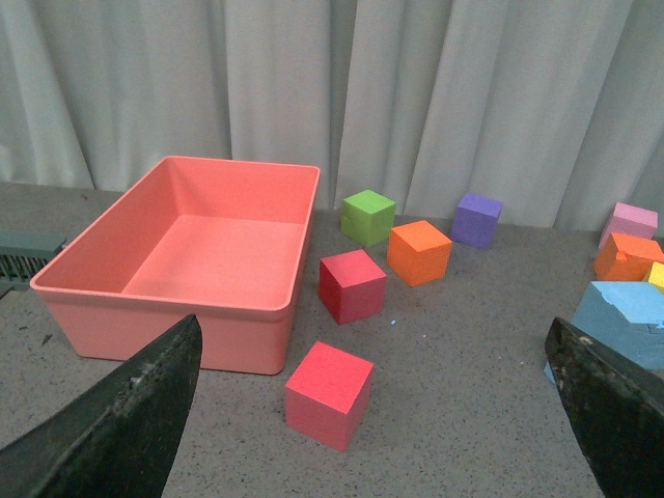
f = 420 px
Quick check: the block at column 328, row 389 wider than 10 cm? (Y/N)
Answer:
N
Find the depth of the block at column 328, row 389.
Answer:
approx. 34.8 cm
